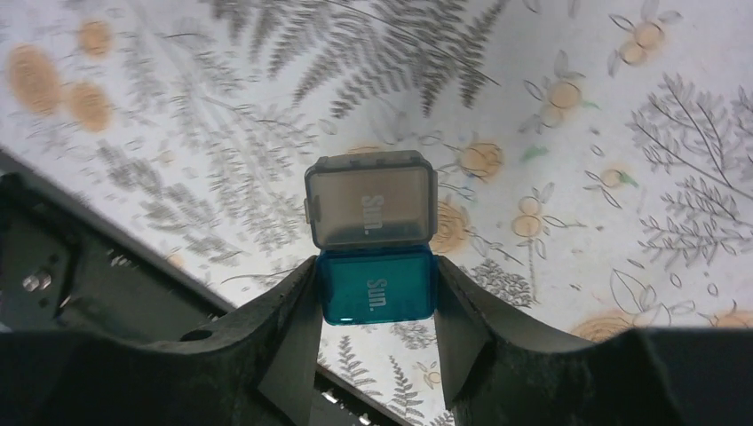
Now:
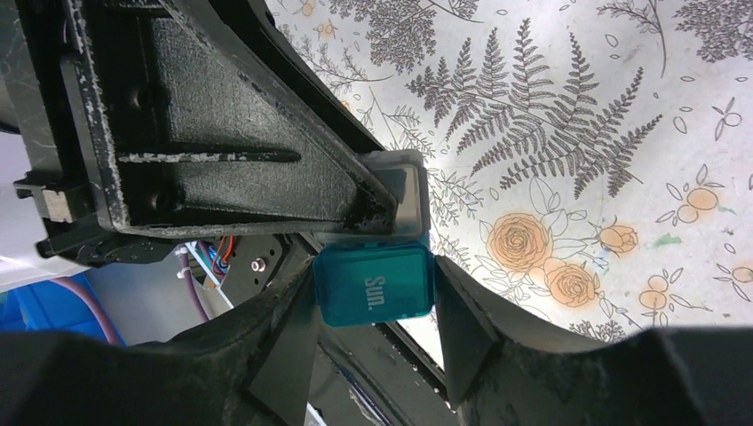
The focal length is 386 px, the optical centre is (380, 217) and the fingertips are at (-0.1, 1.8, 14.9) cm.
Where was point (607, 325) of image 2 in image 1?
[483, 265]
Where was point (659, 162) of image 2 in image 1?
[514, 55]
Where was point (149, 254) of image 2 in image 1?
out of view
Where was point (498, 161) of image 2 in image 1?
[324, 82]
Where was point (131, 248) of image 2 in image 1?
out of view
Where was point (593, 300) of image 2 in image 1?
[464, 240]
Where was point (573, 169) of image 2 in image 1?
[417, 78]
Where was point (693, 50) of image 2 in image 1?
out of view
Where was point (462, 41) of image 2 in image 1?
out of view
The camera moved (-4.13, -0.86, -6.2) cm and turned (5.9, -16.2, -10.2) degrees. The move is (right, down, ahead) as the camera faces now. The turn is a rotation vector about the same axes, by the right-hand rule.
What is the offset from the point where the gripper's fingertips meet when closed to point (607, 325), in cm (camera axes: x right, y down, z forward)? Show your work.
Match in image 1: (483, 265)
Lens distortion: small
Corrected for the turn = (483, 265) rotated by (-5.9, 16.2, 10.2) degrees = (600, 346)
Disparity in y = 346 - 325 = 21 px
Pixels from centre = 346 - 217 = 129 px
Depth = (focal length * move down - pixels from centre * move ahead) / disparity = (386 * (-0.86) - 129 * (-6.2)) / 21 = (-331.96 - (-799.8)) / 21 = 467.84 / 21 = 22.3 cm
Right of the camera ~ 13.3 cm
Down from the camera ~ 6.3 cm
From the fingertips = (right, down, depth) - fingertips = (13.3, 6.3, 22.3) - (-0.1, 1.8, 14.9) = (13.4, 4.5, 7.4) cm
Would closing now pinch that exact spot? no
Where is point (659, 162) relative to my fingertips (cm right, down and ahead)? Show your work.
Match in image 1: (514, 55)
Lens distortion: small
Corrected for the turn = (514, 55) rotated by (-5.9, 16.2, 10.2) degrees = (674, 117)
Disparity in y = 117 - 162 = -45 px
Pixels from centre = 117 - 217 = -100 px
Depth = (focal length * move down - pixels from centre * move ahead) / disparity = (386 * (-0.86) - (-100) * (-6.2)) / (-45) = (-331.96 - 620) / (-45) = -951.96 / (-45) = 21.2 cm
Right of the camera ~ 15.6 cm
Down from the camera ~ -3.0 cm
From the fingertips = (right, down, depth) - fingertips = (15.6, -3.0, 21.2) - (-0.1, 1.8, 14.9) = (15.7, -4.8, 6.3) cm
Would closing now pinch that exact spot? no
